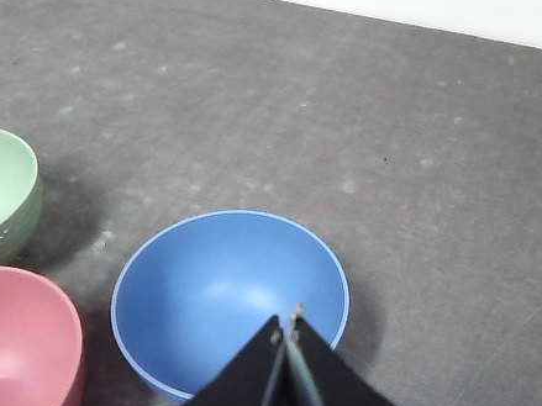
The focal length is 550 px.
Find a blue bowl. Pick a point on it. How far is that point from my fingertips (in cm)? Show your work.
Where the fingertips would meet: at (285, 329), depth ≈ 13.4 cm
Blue bowl: at (204, 284), depth ≈ 42.0 cm
Forward = object depth − fingertip depth = 42.0 − 13.4 = 28.6 cm
Right of the fingertips ≈ -6.2 cm
Down from the fingertips ≈ 2.2 cm
Distance = √(forward² + right² + down²) = √(28.6² + (-6.2)² + 2.2²) = 29.3 cm
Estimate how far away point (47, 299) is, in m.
0.362
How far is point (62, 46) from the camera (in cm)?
69.7
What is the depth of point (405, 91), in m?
0.644
